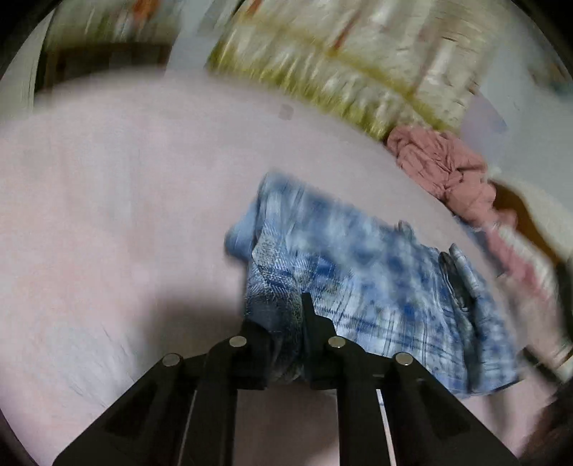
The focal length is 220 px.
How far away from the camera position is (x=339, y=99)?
1099 mm

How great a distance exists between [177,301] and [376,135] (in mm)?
1321

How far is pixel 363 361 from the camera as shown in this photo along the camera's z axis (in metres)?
0.063

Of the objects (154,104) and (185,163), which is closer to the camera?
(185,163)

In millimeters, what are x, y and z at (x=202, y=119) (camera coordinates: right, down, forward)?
(-183, -249, 411)

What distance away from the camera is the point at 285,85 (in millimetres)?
1089

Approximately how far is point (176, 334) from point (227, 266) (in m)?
0.075

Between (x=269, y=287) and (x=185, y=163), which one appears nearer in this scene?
(x=269, y=287)

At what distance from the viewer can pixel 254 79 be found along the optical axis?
1036mm

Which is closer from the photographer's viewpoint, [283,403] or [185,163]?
[283,403]

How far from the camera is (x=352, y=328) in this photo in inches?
6.25

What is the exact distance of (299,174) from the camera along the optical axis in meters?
0.373

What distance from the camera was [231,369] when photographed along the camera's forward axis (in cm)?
6.1

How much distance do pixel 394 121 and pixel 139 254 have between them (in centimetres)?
136.5

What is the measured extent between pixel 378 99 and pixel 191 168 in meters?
1.184

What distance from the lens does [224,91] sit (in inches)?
28.37

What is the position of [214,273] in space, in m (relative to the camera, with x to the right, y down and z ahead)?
(-0.058, 0.032, 0.170)
